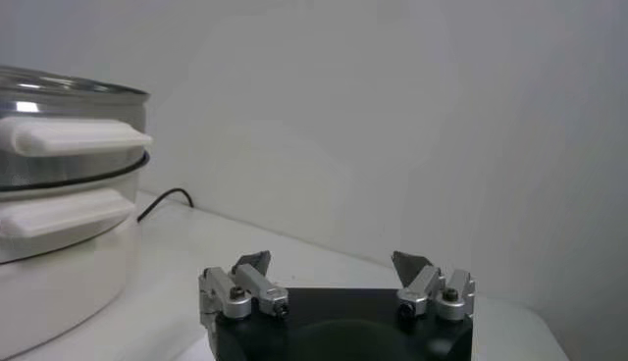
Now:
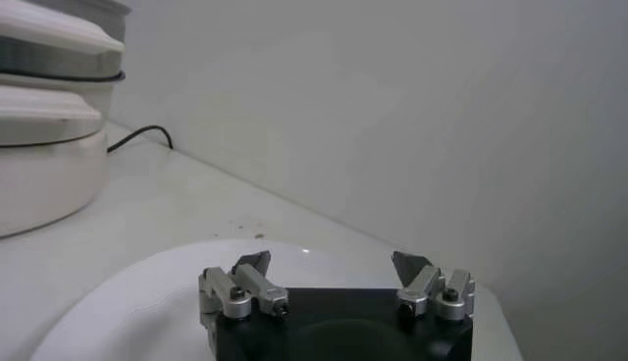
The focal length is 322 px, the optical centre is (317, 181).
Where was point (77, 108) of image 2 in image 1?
[115, 204]
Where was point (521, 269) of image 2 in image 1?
[564, 288]
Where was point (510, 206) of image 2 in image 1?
[542, 226]
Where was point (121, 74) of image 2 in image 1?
[145, 155]
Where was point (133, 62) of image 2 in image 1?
[149, 129]
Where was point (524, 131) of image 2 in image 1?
[543, 150]
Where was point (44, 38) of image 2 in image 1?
[84, 151]
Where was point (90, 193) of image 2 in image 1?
[128, 274]
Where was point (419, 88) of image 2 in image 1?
[430, 121]
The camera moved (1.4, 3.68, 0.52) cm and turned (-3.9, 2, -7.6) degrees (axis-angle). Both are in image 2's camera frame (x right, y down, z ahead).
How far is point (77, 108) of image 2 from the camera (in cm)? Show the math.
Match in image 1: (115, 204)
Lens distortion: small
Corrected for the turn = (115, 204) rotated by (3.9, -2, 7.6) degrees = (99, 154)
Disparity in y = 154 - 108 = 46 px
Pixels from centre = 154 - 181 = -27 px
Depth = (focal length * move down - pixels from centre * move ahead) / disparity = (322 * 3.68 - (-27) * 0.52) / 46 = (1184.96 - (-14.04)) / 46 = 1199 / 46 = 26.1 cm
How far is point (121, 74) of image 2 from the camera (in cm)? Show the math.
Match in image 1: (145, 155)
Lens distortion: small
Corrected for the turn = (145, 155) rotated by (3.9, -2, 7.6) degrees = (135, 108)
Disparity in y = 108 - 74 = 34 px
Pixels from centre = 108 - 181 = -73 px
Depth = (focal length * move down - pixels from centre * move ahead) / disparity = (322 * 3.68 - (-73) * 0.52) / 34 = (1184.96 - (-37.96)) / 34 = 1222.92 / 34 = 36.0 cm
